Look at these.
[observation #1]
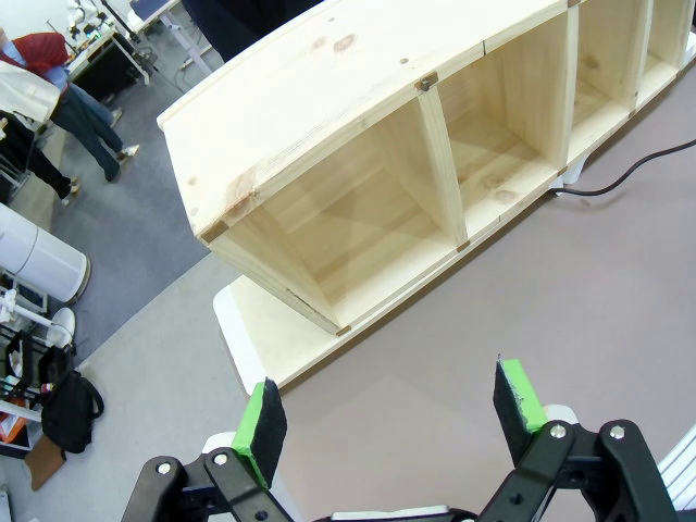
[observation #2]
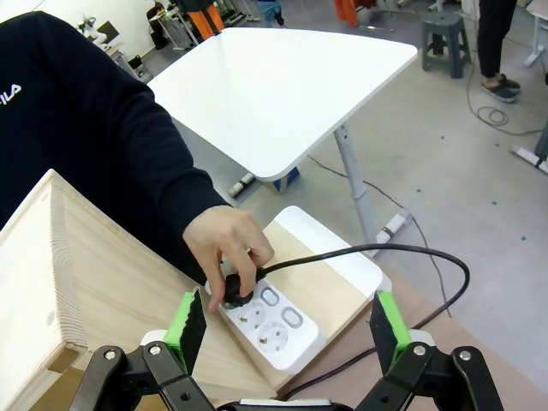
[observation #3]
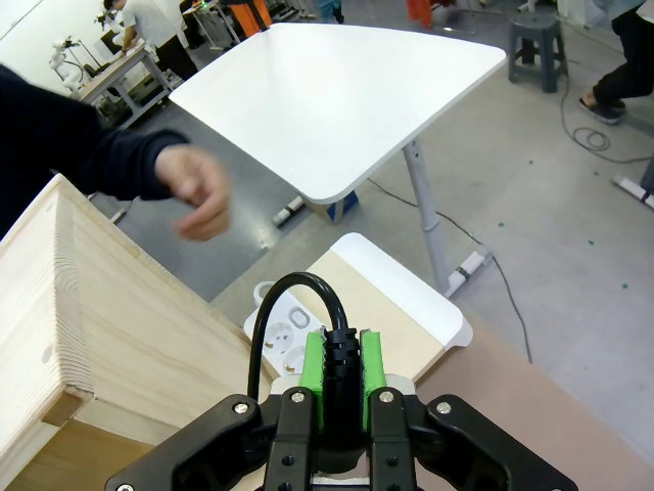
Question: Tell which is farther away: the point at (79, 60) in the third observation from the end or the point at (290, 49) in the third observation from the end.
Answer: Between the point at (79, 60) in the third observation from the end and the point at (290, 49) in the third observation from the end, the greater distance from the camera belongs to the point at (79, 60) in the third observation from the end.

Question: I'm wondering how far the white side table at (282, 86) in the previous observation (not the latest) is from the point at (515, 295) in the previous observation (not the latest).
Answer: The direct distance between the point at (515, 295) in the previous observation (not the latest) and the white side table at (282, 86) in the previous observation (not the latest) works out to 128.5cm.

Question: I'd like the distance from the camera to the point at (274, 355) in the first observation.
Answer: The range from the camera to the point at (274, 355) in the first observation is 54.2cm.

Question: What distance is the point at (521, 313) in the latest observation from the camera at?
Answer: The point at (521, 313) in the latest observation sits 126.7cm from the camera.

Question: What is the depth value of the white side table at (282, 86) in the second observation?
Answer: Relative to the camera, the white side table at (282, 86) in the second observation sits at a depth of 89.8cm.

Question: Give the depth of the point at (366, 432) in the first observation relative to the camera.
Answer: The distance between the camera and the point at (366, 432) in the first observation comes out to 50.4cm.

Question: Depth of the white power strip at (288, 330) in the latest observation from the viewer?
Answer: Relative to the camera, the white power strip at (288, 330) in the latest observation sits at a depth of 39.5cm.

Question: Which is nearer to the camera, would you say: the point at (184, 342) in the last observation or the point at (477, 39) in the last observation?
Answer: Depth-wise, of the point at (184, 342) in the last observation and the point at (477, 39) in the last observation, the nearer is the point at (184, 342) in the last observation.

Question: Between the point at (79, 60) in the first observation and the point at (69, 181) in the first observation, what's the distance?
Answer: The point at (69, 181) in the first observation lies at a distance from the point at (79, 60) in the first observation of about 123.6cm.

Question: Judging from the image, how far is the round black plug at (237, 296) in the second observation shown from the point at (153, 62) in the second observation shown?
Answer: The point at (153, 62) in the second observation shown lies at a distance from the round black plug at (237, 296) in the second observation shown of about 627.4cm.

